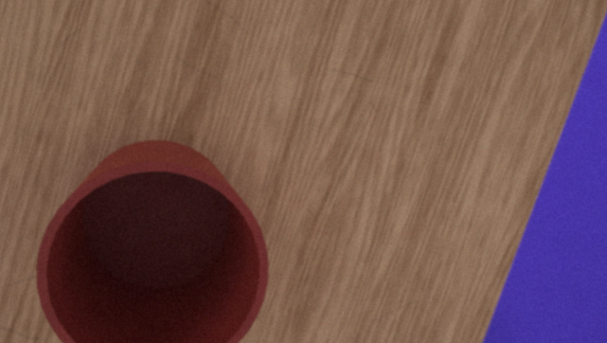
Q: Looking at this photo, what's the depth of the mug at <152, 269>?
A: ~26 cm
Q: Out of the spot at pixel <255, 141> and the spot at pixel <53, 247>, which one is the farther away?
A: the spot at pixel <255, 141>
Q: What distance separates the spot at pixel <574, 239> from the camera?
A: ~137 cm
Q: Less than 10 cm from the camera: is that where the spot at pixel <481, 86> is?
A: nope
Q: What's the z-distance of the spot at pixel <84, 18> from the camera?
A: ~25 cm
Q: Is the separation between the spot at pixel <398, 270> and the camera under 14 cm?
A: nope
Q: Looking at this photo, what's the depth of the spot at pixel <192, 169>?
A: ~18 cm
